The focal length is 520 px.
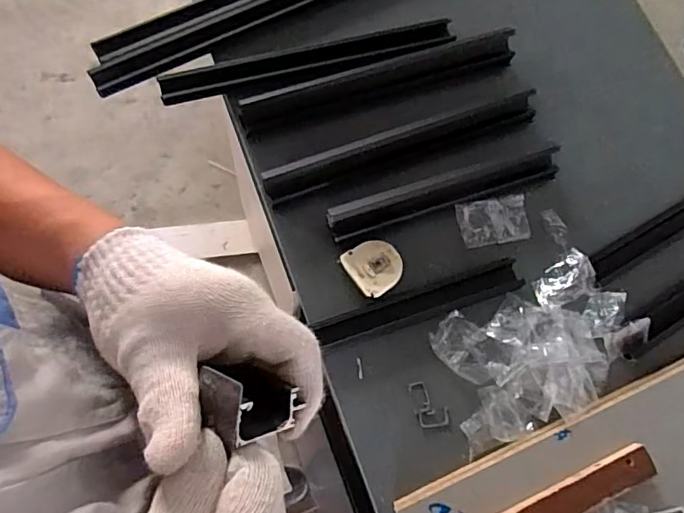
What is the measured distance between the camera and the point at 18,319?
0.26 metres

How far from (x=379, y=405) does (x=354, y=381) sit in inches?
1.64

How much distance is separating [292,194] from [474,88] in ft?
1.03

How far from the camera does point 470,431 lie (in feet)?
2.02

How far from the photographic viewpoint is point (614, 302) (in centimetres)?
64.7

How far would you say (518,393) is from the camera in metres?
0.63

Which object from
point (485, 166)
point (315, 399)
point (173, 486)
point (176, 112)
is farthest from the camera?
point (176, 112)

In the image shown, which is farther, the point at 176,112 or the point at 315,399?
the point at 176,112

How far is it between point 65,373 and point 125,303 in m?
0.04

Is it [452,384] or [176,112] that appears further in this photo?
[176,112]

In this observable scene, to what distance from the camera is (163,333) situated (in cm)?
26.2

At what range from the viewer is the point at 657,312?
0.67 metres

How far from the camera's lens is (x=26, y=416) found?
0.23 metres

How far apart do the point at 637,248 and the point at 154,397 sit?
0.67 meters

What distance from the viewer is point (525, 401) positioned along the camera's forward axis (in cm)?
62.6

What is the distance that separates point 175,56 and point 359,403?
0.53 metres

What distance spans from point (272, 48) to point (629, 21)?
539mm

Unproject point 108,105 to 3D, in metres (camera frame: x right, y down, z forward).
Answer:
(-0.712, -0.460, 1.597)

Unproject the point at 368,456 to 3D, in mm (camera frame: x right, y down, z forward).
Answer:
(32, 232, 608)

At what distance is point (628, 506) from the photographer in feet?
1.88

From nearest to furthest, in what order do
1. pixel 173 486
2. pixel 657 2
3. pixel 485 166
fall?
1. pixel 173 486
2. pixel 485 166
3. pixel 657 2

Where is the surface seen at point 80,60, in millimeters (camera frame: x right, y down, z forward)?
(-827, -622, 1655)

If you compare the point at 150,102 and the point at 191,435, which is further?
the point at 150,102
